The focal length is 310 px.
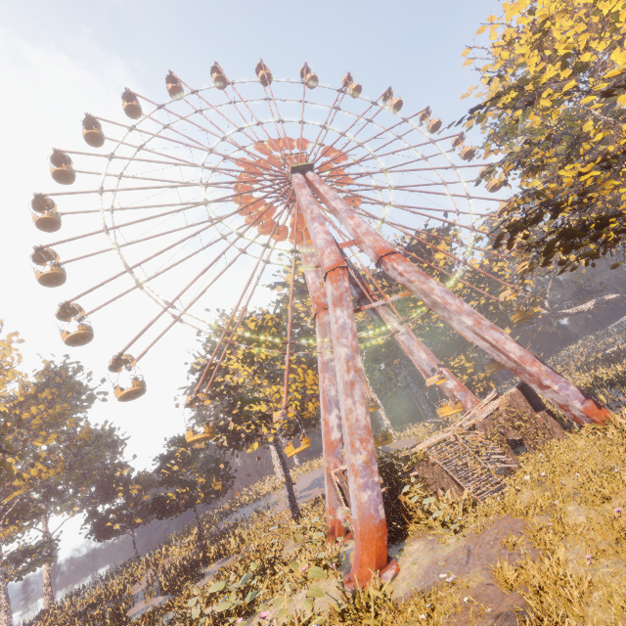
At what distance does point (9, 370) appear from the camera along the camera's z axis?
34.2 meters

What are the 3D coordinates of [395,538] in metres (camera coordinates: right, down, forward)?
(4.14, 11.28, 15.66)

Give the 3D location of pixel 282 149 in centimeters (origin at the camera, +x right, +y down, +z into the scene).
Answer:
(-305, -1621, 3097)

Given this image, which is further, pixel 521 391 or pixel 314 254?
pixel 314 254

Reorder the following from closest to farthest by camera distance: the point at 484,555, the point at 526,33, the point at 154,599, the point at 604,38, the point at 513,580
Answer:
the point at 513,580
the point at 484,555
the point at 604,38
the point at 526,33
the point at 154,599

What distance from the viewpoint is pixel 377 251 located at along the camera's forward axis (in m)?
22.8

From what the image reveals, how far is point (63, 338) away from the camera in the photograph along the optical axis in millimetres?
20109

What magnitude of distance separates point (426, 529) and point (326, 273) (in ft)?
49.4

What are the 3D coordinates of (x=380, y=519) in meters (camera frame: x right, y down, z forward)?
(2.93, 9.05, 13.69)

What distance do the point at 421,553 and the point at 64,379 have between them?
4433cm

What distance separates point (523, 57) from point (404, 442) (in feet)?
149

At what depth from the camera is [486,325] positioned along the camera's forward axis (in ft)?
64.6

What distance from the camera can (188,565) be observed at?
27.3m

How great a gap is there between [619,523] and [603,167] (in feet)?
39.1

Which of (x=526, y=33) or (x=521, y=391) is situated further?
(x=521, y=391)

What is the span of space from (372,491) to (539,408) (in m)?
14.0

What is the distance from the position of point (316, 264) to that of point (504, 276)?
31623 mm

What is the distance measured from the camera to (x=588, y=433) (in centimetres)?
1722

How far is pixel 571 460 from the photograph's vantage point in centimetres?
1444

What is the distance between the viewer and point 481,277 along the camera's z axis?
45406 millimetres

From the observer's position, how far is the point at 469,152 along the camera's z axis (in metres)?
35.5

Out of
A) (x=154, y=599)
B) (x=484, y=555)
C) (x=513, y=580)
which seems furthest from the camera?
(x=154, y=599)

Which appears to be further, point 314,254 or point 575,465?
point 314,254
